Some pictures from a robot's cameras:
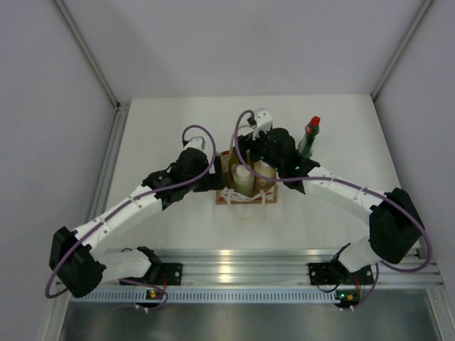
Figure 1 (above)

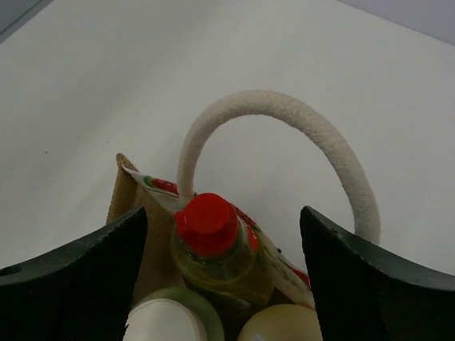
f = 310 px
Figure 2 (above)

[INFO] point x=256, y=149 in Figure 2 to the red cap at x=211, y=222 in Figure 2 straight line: 9.9 inches
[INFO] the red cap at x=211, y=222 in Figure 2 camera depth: 5.7 inches
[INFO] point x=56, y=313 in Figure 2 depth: 2.8 inches
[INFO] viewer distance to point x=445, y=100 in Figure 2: 15.6 inches
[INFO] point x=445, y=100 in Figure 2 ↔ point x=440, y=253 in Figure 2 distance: 7.9 inches
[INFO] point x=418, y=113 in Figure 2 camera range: 15.4 inches
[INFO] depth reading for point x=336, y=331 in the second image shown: 4.0 inches
